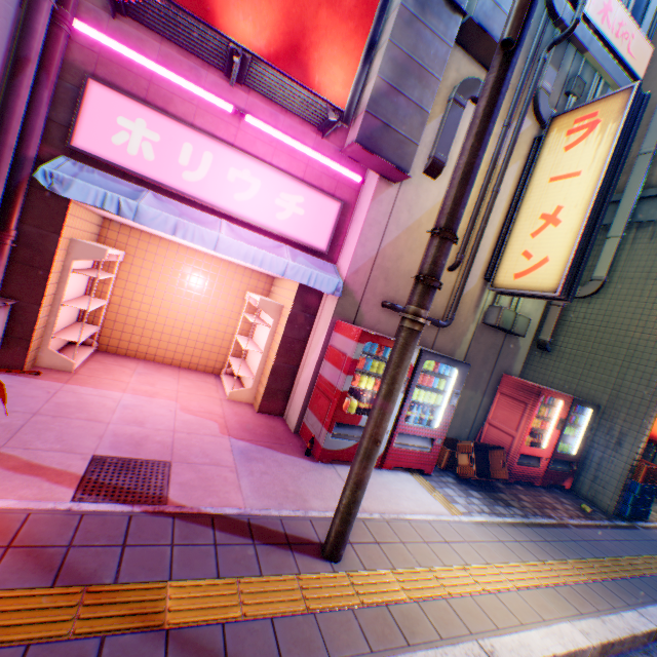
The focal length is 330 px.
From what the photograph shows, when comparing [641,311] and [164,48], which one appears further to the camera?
[641,311]

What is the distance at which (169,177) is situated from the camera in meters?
4.62

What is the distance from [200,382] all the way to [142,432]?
2.48 meters

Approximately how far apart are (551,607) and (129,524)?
4.25 m

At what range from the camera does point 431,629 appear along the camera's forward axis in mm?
2684

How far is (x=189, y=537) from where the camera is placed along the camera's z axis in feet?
9.16

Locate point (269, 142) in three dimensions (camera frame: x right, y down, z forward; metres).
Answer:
(-0.93, -2.92, 5.15)

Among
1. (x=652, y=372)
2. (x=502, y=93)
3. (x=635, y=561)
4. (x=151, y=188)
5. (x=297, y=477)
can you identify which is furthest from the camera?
(x=652, y=372)

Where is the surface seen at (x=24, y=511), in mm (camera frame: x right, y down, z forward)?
(-2336, 1407, 2521)

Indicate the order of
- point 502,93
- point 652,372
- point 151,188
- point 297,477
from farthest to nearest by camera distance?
point 652,372
point 151,188
point 297,477
point 502,93

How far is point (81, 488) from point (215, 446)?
1611mm

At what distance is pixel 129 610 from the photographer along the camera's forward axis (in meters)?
2.08

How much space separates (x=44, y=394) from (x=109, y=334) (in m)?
2.46

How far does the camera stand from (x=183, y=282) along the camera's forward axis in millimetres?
6832

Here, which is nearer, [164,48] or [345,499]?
[345,499]

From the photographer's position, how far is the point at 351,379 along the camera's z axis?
15.8ft

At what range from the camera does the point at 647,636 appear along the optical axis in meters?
3.61

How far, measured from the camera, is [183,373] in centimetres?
678

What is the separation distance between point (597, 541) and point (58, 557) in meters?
7.27

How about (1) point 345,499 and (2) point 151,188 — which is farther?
(2) point 151,188

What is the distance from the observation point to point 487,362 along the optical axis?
716 centimetres

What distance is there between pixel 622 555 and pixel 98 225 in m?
10.3

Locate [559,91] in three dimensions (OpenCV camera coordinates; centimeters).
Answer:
(461, -471, 654)
